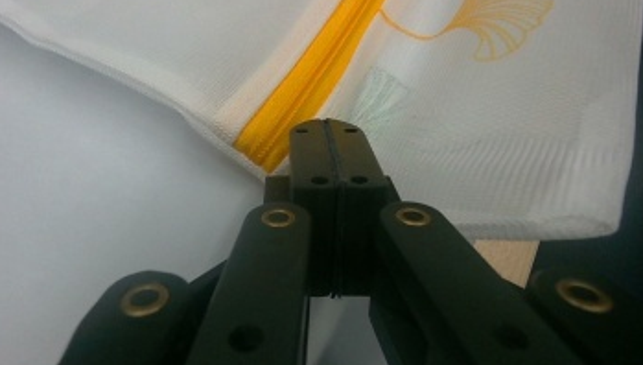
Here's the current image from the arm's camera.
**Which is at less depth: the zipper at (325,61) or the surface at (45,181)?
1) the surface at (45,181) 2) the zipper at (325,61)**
1) the surface at (45,181)

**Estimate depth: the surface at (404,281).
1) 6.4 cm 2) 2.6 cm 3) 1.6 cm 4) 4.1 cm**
1) 6.4 cm

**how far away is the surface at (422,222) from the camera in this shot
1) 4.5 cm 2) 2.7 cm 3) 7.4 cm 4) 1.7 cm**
3) 7.4 cm

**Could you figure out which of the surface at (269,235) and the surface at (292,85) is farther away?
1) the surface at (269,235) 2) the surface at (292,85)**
2) the surface at (292,85)

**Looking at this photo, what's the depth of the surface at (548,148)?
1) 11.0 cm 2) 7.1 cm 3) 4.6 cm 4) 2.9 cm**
1) 11.0 cm

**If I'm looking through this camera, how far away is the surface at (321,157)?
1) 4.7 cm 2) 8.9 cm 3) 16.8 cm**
2) 8.9 cm

